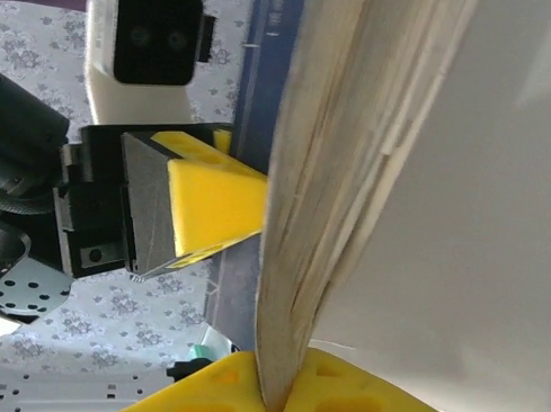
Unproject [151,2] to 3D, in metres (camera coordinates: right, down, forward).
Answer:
(-0.054, -0.088, 0.188)

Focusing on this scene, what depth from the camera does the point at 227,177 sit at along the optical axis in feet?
0.49

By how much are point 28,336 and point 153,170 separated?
0.73 meters

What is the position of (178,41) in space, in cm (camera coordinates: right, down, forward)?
(-4.5, -7.6, 20.2)

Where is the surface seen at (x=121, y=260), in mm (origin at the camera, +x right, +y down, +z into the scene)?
(-71, 25, 200)

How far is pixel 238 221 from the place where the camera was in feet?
0.49

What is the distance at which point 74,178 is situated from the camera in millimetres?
186

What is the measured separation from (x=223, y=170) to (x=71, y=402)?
0.40 m

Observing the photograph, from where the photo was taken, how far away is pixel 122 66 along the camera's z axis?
0.628 feet

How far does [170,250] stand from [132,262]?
0.05m

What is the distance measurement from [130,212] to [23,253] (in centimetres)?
12.3

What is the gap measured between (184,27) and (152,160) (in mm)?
79

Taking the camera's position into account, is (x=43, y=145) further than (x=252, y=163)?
Yes

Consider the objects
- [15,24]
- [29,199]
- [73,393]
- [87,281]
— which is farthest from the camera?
[87,281]

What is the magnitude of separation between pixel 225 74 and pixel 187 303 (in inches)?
16.54

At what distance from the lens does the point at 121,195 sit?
192mm

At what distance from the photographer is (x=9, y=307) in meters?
0.28

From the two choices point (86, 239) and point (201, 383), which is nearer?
point (201, 383)

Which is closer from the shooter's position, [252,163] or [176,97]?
[252,163]

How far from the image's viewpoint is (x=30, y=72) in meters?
0.61

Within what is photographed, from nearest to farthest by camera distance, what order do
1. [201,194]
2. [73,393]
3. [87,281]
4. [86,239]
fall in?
[201,194], [86,239], [73,393], [87,281]

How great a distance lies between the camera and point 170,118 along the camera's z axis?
21.8cm

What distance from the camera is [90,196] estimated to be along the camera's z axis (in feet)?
0.60
